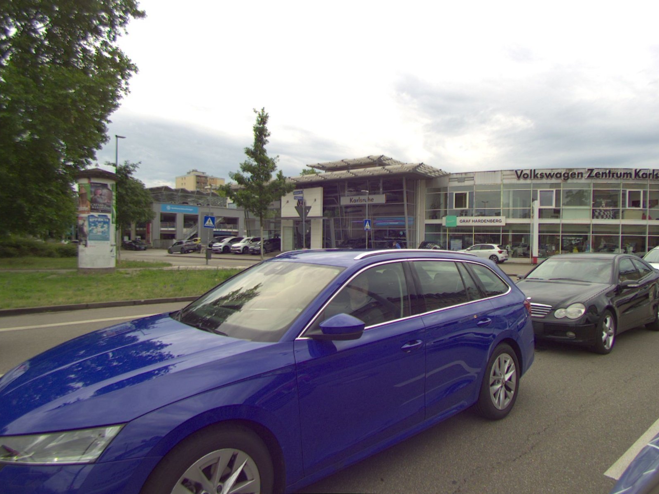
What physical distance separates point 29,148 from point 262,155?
15378 millimetres

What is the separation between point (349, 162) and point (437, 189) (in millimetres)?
12548

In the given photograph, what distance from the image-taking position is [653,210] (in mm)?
34015

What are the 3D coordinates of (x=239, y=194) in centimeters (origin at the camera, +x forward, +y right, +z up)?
(1571, -344, 195)

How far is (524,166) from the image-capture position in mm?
32527

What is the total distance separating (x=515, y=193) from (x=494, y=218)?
3332 millimetres

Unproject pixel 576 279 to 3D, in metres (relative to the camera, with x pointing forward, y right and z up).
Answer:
(7.79, 4.72, -0.59)

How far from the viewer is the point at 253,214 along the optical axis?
16625mm

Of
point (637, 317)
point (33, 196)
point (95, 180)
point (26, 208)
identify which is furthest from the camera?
point (33, 196)

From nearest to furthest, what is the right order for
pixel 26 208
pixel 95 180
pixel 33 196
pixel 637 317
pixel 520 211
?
1. pixel 637 317
2. pixel 95 180
3. pixel 26 208
4. pixel 33 196
5. pixel 520 211

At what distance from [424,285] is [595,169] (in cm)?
3423

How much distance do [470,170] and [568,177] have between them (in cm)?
729

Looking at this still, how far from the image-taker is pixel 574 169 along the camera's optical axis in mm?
31575

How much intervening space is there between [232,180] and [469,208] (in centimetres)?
2479

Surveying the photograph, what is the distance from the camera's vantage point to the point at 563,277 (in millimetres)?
7910

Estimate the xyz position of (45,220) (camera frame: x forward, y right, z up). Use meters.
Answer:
(21.82, -15.08, 1.37)

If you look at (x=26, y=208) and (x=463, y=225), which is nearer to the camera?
(x=26, y=208)

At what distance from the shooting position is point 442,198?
36526mm

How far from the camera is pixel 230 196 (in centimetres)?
1619

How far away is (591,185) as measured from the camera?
32352 mm

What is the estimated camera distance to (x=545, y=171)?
3205 centimetres

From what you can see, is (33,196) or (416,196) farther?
(416,196)

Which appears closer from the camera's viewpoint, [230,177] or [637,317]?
[637,317]
